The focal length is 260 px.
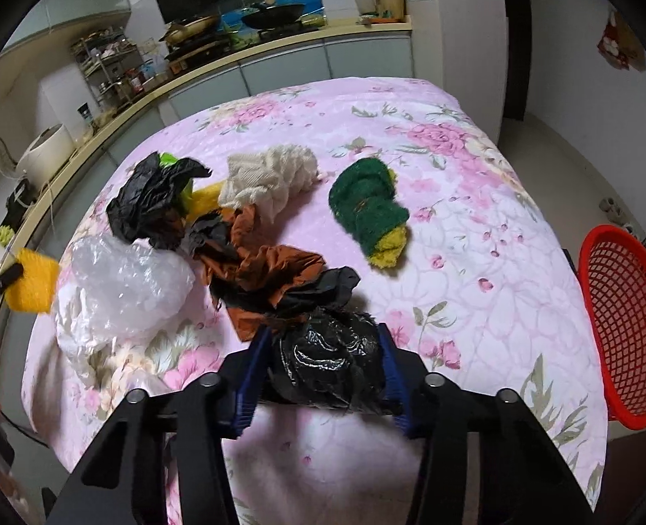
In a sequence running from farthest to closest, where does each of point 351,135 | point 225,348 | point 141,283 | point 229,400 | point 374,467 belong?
point 351,135, point 225,348, point 141,283, point 374,467, point 229,400

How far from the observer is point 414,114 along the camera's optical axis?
0.269 metres

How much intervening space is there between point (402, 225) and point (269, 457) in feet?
0.469

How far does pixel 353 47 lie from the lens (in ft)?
2.645

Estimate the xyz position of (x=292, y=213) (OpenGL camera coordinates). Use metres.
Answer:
(-0.024, 0.038, -0.199)

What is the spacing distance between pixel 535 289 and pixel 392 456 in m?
0.124

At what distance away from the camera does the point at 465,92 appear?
0.736 metres

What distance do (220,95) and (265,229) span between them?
1105mm

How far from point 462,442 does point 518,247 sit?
0.140 m

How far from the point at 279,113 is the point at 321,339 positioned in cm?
35.3

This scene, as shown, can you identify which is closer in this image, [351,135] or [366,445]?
[366,445]

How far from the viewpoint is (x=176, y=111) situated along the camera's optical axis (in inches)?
36.21

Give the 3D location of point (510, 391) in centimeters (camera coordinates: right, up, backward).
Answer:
(6.4, -4.3, -6.3)

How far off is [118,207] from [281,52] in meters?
1.074

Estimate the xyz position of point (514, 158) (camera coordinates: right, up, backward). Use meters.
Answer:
(1.210, 0.667, -1.210)

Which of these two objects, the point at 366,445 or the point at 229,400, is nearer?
the point at 229,400

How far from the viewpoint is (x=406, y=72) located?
903mm

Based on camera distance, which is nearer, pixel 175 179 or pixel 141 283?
pixel 141 283

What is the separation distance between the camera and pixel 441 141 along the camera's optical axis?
0.219m

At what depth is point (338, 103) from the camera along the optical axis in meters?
0.322

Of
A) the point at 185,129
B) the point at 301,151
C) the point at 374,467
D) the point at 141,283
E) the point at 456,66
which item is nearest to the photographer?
the point at 374,467

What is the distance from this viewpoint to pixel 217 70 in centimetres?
81.8

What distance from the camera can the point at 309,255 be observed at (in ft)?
0.443
